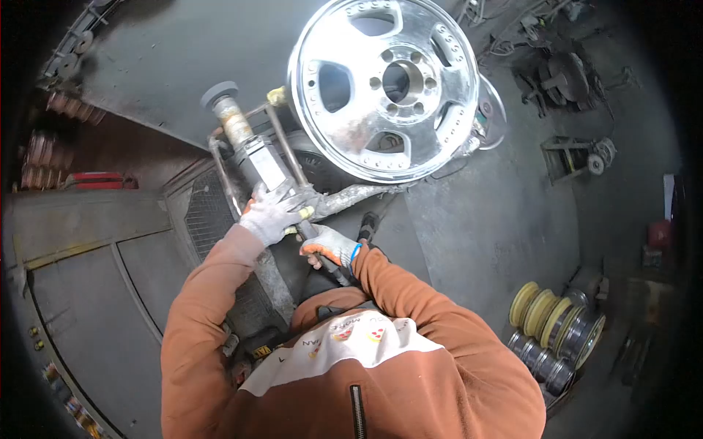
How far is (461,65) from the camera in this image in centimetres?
38.4

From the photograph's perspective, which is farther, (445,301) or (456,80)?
(456,80)

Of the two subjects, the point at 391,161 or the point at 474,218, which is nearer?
the point at 391,161

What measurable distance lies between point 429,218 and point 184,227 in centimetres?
148.2

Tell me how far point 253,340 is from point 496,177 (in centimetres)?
189.9

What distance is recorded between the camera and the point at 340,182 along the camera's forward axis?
0.91 m

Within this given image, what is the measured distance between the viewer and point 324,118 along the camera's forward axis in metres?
0.39

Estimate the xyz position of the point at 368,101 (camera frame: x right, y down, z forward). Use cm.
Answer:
(4.3, -23.9, 38.8)

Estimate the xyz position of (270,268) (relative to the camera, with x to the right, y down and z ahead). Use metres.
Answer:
(-0.425, 0.247, 1.198)

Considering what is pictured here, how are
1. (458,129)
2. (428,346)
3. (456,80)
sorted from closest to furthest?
(428,346) → (456,80) → (458,129)

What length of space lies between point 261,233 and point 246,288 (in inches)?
38.75

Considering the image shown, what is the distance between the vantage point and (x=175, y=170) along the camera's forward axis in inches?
41.43

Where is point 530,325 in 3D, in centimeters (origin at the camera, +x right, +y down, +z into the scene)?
(134.4, 73.7, 109.8)

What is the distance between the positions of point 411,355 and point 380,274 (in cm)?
19.9

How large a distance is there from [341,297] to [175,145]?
1363 millimetres

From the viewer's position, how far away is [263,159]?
1.422 feet

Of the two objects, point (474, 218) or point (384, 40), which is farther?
point (474, 218)

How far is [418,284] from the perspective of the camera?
362 millimetres

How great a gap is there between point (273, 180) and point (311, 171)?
43.8 centimetres

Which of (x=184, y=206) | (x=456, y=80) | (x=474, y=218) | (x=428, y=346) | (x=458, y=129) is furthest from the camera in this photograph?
(x=474, y=218)

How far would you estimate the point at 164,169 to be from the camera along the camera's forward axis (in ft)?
3.39

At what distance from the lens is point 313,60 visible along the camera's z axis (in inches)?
12.61

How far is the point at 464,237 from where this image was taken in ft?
4.24
